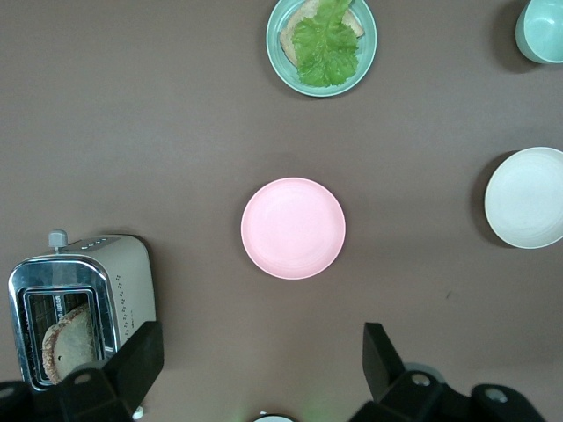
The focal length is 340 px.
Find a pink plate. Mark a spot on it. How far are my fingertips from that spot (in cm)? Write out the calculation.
Where the fingertips would meet: pixel (262, 343), depth ≈ 16.4 cm
Pink plate: pixel (294, 229), depth ≈ 67.9 cm
Forward = object depth − fingertip depth = 67.9 − 16.4 = 51.5 cm
Right of the fingertips ≈ 3.0 cm
Down from the fingertips ≈ -3.4 cm
Distance = √(forward² + right² + down²) = √(51.5² + 3.0² + (-3.4)²) = 51.7 cm
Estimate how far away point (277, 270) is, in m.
0.682
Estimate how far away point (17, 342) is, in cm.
52.3
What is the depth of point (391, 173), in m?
0.672
